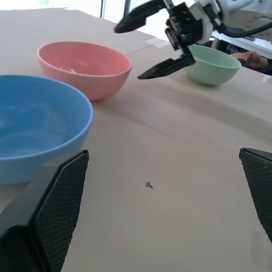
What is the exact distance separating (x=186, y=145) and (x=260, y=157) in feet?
0.685

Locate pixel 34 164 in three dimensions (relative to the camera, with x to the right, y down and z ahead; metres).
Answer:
(-0.073, 0.020, 0.163)

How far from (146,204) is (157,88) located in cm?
26.0

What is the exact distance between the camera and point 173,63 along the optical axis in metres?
0.307

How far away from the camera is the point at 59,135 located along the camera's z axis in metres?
0.245

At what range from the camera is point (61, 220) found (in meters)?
0.073

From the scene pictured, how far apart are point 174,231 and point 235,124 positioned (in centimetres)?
23.5

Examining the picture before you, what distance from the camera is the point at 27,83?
0.249 meters

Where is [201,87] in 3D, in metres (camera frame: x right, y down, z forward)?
(0.137, -0.102, 0.460)

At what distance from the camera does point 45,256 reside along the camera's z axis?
62mm

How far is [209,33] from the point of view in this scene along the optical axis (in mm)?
304

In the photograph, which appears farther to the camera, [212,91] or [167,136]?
[212,91]

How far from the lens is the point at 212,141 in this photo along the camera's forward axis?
309 mm

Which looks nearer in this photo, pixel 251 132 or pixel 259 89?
pixel 251 132

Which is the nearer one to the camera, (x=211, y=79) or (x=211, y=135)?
(x=211, y=135)

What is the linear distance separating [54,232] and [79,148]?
0.124 m

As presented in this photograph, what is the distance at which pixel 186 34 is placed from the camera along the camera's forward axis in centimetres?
30.3
